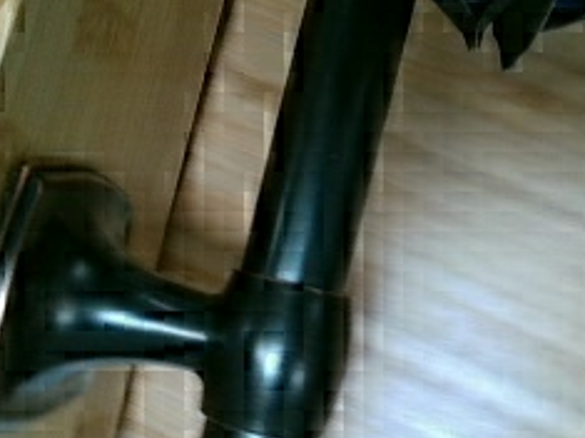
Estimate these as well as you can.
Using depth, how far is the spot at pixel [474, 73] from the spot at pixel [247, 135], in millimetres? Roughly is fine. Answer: About 68 mm.
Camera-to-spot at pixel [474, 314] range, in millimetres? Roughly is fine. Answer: About 213 mm.
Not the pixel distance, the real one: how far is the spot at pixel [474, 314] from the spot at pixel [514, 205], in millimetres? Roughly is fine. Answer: About 33 mm.
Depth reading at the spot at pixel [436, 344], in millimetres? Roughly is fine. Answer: About 215 mm.
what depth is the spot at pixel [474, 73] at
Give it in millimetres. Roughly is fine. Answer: About 217 mm.
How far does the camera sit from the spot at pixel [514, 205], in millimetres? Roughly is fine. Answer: About 212 mm.
